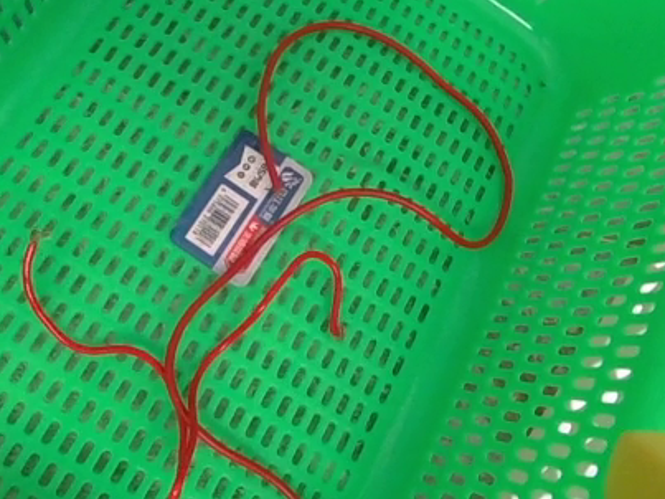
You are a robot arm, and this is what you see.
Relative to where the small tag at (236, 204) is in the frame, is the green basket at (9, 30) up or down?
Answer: up
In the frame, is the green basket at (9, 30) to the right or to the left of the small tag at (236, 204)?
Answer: left
